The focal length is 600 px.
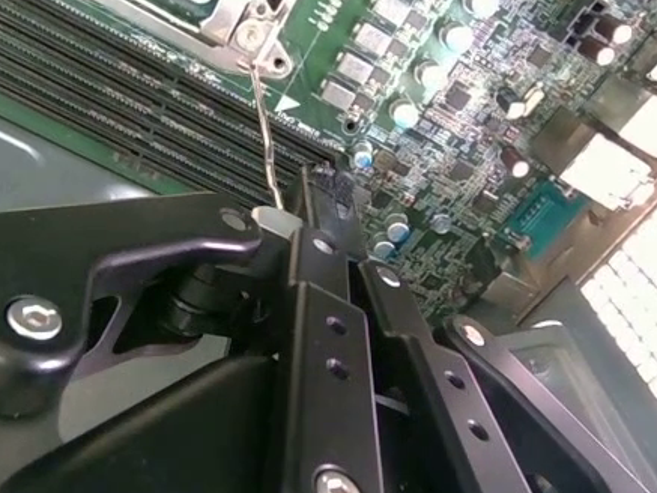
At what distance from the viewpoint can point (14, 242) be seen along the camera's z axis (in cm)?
7.9

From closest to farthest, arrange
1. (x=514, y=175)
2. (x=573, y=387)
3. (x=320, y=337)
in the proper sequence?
(x=320, y=337) → (x=573, y=387) → (x=514, y=175)

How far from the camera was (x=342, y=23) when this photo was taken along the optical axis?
0.189 m

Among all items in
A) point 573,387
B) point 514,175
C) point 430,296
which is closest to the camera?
point 573,387

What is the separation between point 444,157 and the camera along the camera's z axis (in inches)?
8.43

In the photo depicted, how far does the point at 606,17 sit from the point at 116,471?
18.5 cm

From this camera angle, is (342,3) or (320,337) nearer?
(320,337)

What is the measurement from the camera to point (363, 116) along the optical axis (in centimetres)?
20.5

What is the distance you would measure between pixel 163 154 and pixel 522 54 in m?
0.125

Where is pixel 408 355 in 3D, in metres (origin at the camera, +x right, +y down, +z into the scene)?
(0.013, 0.018, 0.102)

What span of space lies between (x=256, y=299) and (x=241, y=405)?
38 mm

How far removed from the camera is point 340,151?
0.210 metres

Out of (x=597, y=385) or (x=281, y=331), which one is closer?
(x=281, y=331)

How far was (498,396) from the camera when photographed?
11.3 cm

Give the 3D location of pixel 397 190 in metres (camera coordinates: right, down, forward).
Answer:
(0.025, -0.021, 0.220)

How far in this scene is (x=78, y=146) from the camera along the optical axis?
0.204 m

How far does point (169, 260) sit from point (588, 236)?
15.6cm

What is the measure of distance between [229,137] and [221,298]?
0.106 meters

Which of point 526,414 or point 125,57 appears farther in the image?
point 125,57

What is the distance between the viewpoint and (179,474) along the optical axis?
66mm

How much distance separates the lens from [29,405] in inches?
2.69

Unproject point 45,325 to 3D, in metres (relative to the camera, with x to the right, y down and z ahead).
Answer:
(-0.034, 0.010, 0.070)

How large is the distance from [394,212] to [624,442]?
0.105m
